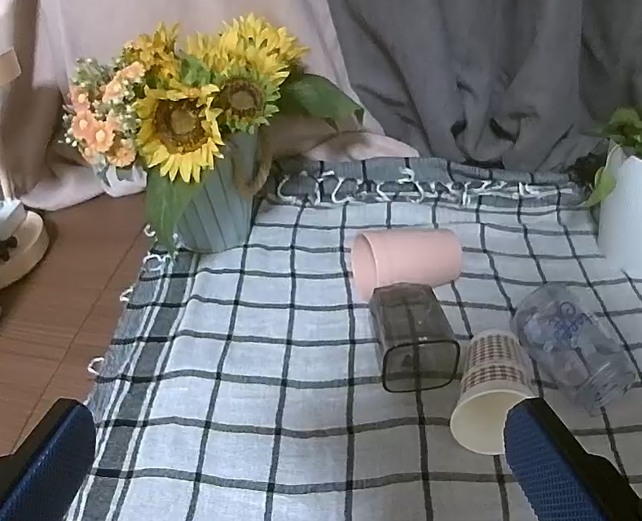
[request] I want to know how far point (364, 346) is from the camera.
[reply] ~47.6 cm
[request] I want to know how far point (522, 166) is from the camera.
[reply] ~67.7 cm
[request] I want to know how far point (604, 499) is from the camera.
[reply] ~7.0 cm
[request] I want to know how far point (125, 200) is from the camera.
[reply] ~74.4 cm
